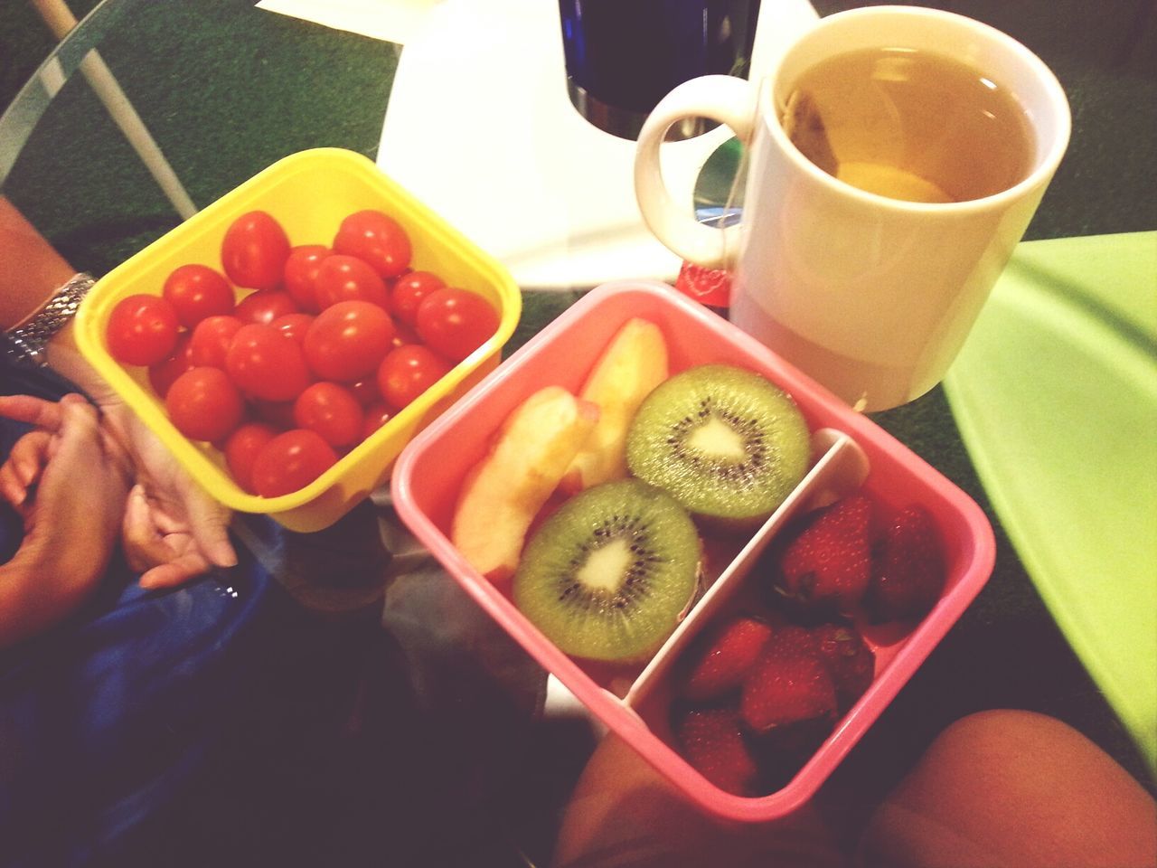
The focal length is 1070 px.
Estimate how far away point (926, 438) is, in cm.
35.8
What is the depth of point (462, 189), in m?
0.365
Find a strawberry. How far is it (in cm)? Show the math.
Location: (830, 558)
Edge pixels: (804, 608), (862, 495)
Apparent size = sqrt((862 - 804)**2 + (608 - 495)**2) = 127 px
Real size ~ 3.2 cm
Distance from the camera = focal length * real size / apparent size = 1070 * 3.2 / 127 = 27.0 cm
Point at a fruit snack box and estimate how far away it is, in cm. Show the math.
Location: (726, 545)
Edge pixels: (462, 401), (916, 665)
Apparent size = sqrt((916 - 462)**2 + (665 - 401)**2) = 525 px
Real size ~ 13.4 cm
Distance from the camera = focal length * real size / apparent size = 1070 * 13.4 / 525 = 27.3 cm
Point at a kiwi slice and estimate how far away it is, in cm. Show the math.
Location: (611, 571)
Edge pixels: (541, 629), (682, 509)
Apparent size = sqrt((682 - 541)**2 + (629 - 509)**2) = 185 px
Real size ~ 4.7 cm
Distance from the camera = focal length * real size / apparent size = 1070 * 4.7 / 185 = 27.2 cm
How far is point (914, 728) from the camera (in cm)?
33.4
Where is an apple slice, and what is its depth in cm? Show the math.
Location: (517, 478)
Edge pixels: (471, 564), (569, 392)
Apparent size = sqrt((569 - 471)**2 + (564 - 392)**2) = 198 px
Real size ~ 5.1 cm
Distance from the camera = focal length * real size / apparent size = 1070 * 5.1 / 198 = 27.6 cm
